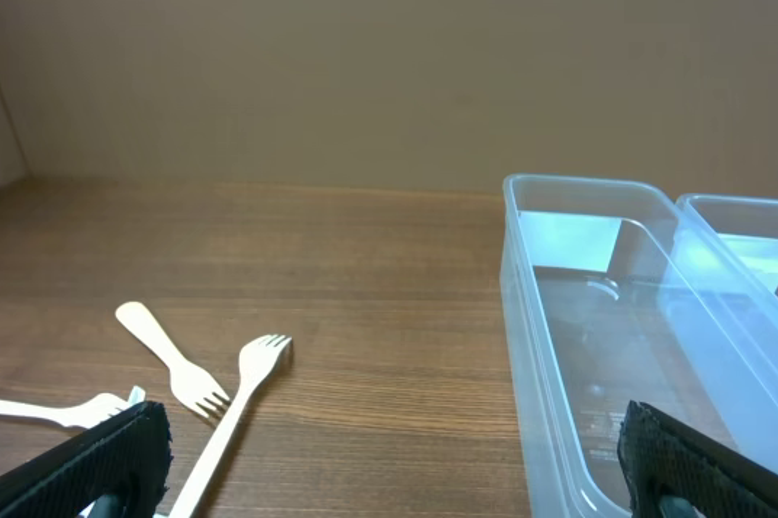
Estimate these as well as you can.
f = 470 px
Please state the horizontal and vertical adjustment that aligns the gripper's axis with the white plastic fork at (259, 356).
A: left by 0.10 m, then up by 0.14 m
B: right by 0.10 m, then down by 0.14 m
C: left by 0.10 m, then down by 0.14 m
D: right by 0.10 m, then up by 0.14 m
C: left by 0.10 m, then down by 0.14 m
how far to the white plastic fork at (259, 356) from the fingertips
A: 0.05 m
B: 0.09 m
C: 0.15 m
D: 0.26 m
D: 0.26 m
